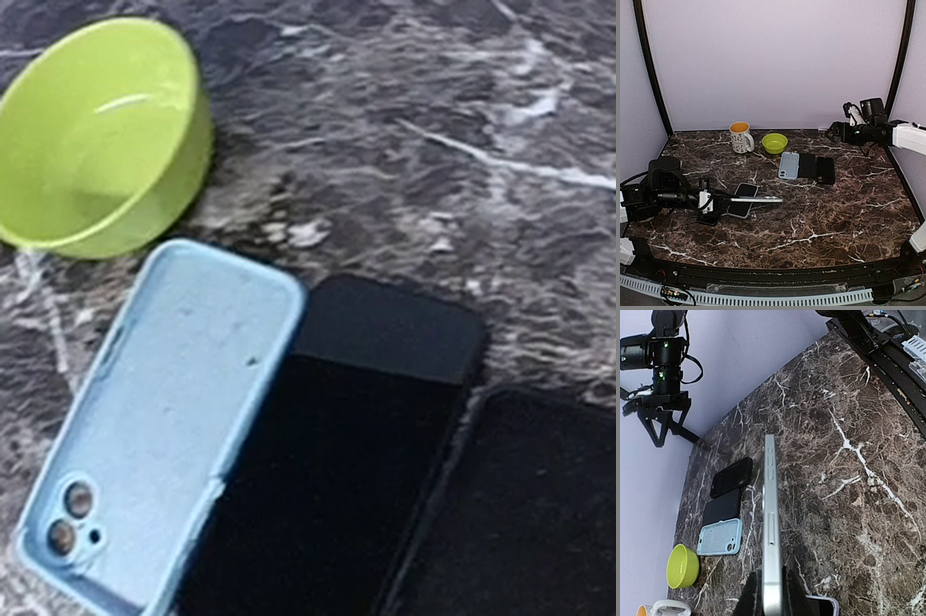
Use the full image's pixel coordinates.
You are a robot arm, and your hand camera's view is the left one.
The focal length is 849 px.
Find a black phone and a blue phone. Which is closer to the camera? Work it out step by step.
Black phone: pixel (335, 478), depth ≈ 29.1 cm
Blue phone: pixel (161, 428), depth ≈ 32.6 cm
Compare the depths: 29.1 < 32.6
Answer: black phone
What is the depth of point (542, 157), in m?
0.32
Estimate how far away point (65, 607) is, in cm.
31.3
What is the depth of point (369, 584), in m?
0.27
